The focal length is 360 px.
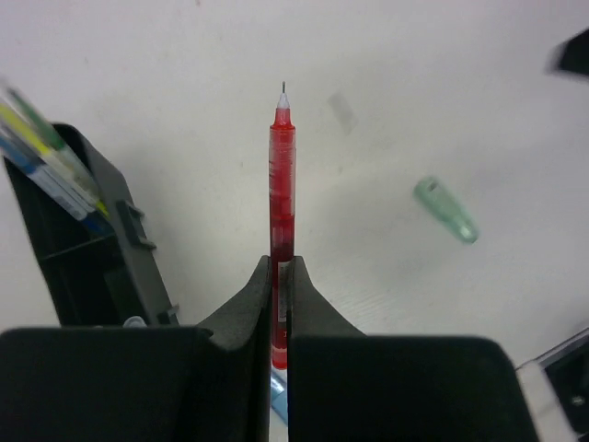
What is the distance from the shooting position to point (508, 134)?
42.2cm

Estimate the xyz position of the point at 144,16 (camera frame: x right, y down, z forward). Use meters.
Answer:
(-0.161, -0.215, 0.367)

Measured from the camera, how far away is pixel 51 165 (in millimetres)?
243

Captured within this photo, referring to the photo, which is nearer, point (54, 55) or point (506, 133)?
point (54, 55)

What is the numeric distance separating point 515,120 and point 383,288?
0.265 m

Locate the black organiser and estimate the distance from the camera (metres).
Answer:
[83, 249], 0.241 metres

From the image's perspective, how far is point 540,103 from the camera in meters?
0.437

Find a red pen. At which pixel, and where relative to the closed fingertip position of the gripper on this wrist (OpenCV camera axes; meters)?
[282, 175], offset (0.002, -0.042, -0.018)

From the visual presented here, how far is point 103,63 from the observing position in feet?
1.156

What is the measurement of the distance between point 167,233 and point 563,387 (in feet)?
1.443

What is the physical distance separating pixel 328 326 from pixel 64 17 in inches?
16.75

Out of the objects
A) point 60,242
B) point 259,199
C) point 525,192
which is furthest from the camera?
point 525,192

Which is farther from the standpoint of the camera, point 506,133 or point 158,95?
point 506,133

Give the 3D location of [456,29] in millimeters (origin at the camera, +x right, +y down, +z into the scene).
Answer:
(191, -236, 432)

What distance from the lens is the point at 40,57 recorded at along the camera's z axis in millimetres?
343

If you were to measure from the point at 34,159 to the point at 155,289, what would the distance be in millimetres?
125

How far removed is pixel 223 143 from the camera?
0.362 meters

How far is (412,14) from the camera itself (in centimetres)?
42.4

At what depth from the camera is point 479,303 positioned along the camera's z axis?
0.384 m
